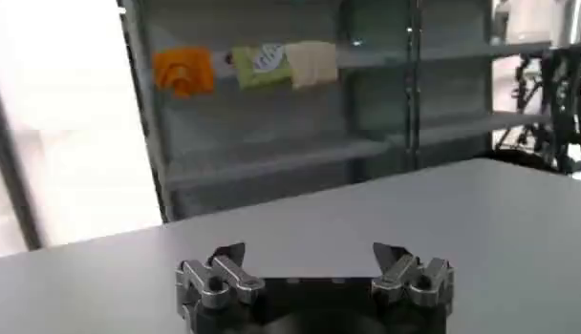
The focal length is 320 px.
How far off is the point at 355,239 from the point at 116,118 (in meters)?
1.445

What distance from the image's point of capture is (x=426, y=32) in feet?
5.659

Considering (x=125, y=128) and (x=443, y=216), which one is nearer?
(x=443, y=216)

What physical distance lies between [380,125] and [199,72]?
2.866ft

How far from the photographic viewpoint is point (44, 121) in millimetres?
1449

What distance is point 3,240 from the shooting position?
1.513 m

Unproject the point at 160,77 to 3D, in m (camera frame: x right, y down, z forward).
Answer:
(-0.419, -0.287, 1.014)

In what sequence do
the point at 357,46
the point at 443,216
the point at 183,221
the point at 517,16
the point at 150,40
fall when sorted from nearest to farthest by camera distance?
the point at 443,216, the point at 183,221, the point at 150,40, the point at 357,46, the point at 517,16

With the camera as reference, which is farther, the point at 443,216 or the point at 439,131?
the point at 439,131

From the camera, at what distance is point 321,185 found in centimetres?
166.7

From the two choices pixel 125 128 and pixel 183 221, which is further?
pixel 125 128

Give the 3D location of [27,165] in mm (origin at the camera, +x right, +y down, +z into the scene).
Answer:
(-1236, -7, 1468)

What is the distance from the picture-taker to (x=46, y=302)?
38.3 cm

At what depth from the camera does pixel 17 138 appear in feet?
4.719

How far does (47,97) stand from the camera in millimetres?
1434

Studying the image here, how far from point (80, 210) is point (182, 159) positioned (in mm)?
682

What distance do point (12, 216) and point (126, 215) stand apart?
1.638 feet

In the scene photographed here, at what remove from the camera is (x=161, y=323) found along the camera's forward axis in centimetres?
33.1

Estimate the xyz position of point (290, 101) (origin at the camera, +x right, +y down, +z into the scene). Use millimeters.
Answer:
(-2, -320, 1552)

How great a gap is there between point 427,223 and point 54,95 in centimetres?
165.8

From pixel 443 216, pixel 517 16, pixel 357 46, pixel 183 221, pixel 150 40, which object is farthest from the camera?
pixel 517 16

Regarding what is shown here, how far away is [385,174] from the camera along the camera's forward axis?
1.451 meters

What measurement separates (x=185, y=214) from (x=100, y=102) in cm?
66.3
